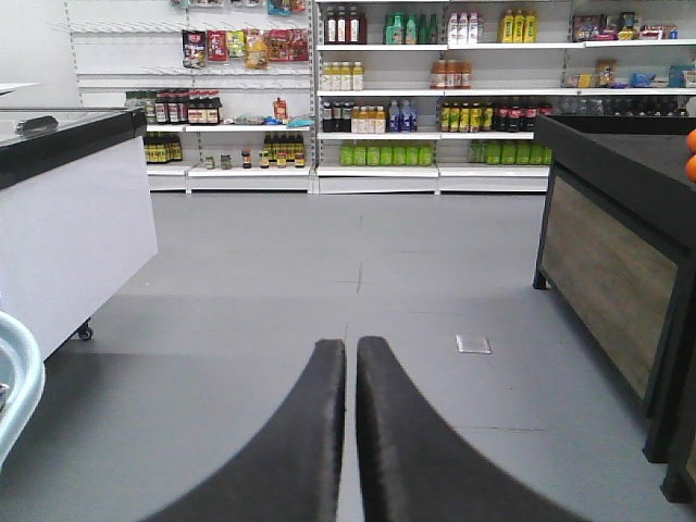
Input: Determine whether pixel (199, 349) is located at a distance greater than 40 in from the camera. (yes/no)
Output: yes
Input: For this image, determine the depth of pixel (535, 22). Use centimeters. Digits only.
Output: 363.3
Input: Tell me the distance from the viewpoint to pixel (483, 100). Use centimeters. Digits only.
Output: 392.6
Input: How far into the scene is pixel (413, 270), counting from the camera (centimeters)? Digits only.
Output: 259.5
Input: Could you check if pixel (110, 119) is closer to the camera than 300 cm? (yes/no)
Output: yes
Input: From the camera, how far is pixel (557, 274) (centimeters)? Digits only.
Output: 212.7
